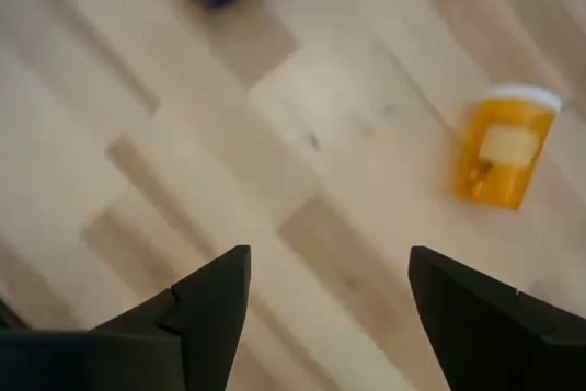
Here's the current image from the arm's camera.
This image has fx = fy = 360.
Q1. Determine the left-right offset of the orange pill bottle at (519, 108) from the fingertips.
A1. 11.3 centimeters right

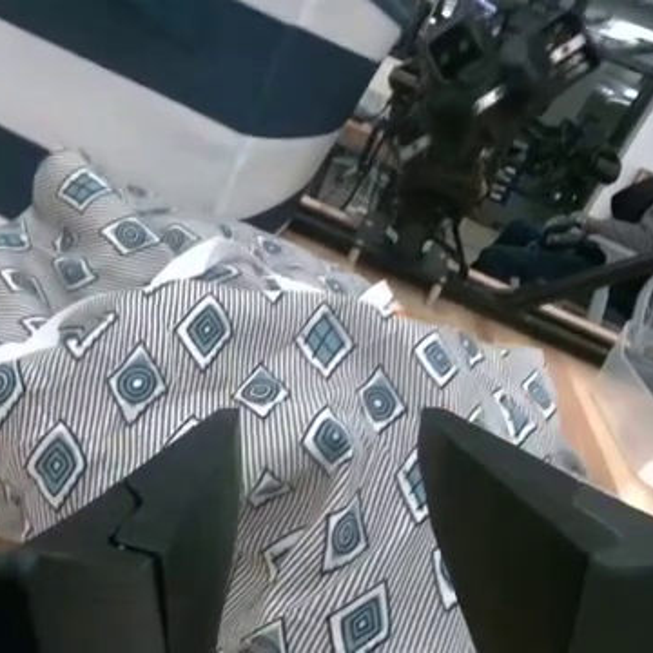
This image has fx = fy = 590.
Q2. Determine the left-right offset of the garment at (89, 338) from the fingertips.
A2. 6.6 centimeters left

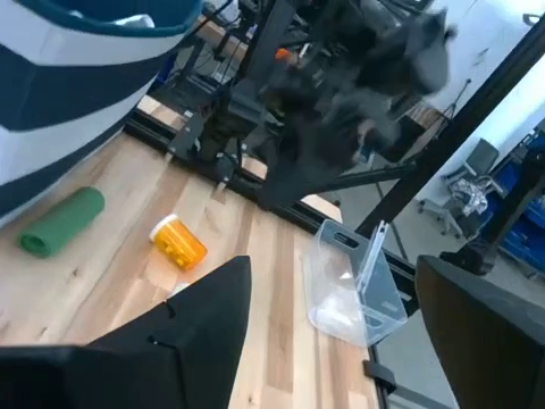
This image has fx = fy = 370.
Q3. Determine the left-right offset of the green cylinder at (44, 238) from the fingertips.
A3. 28.0 centimeters left

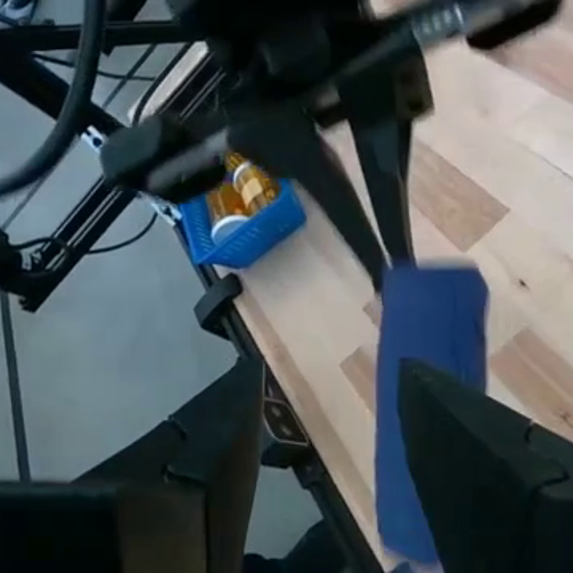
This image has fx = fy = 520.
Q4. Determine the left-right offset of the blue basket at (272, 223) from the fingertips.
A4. 2.1 centimeters left

